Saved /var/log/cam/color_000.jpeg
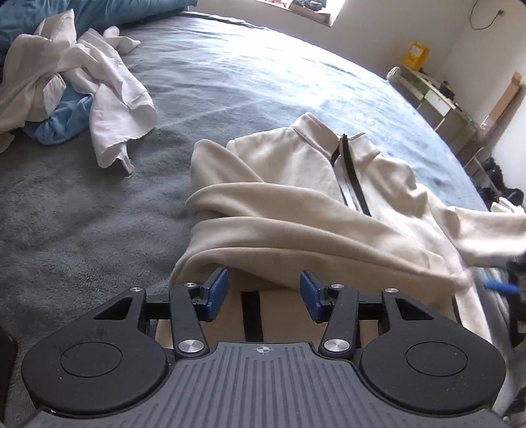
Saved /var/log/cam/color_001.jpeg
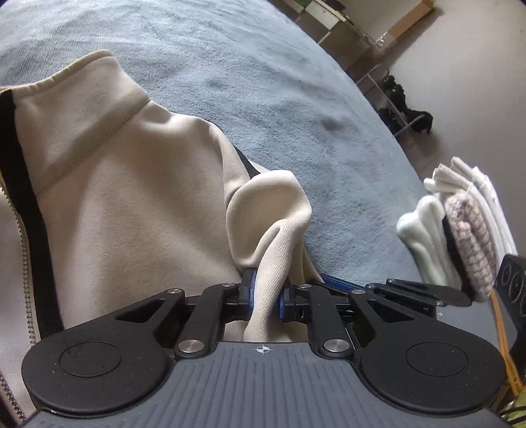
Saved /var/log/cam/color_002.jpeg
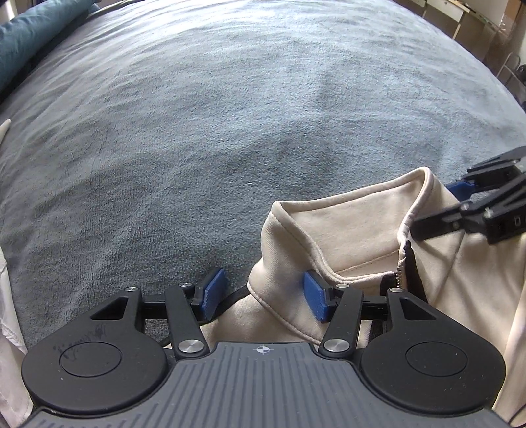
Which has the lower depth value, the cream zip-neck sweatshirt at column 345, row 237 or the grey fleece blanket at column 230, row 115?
cream zip-neck sweatshirt
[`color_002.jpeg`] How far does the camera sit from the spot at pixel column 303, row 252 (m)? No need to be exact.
0.15
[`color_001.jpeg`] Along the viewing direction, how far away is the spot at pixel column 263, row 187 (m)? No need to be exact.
0.14
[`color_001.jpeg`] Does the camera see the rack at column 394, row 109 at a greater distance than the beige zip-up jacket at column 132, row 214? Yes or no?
Yes
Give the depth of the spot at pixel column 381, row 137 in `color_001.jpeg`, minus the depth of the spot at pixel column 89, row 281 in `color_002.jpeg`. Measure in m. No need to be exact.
0.36
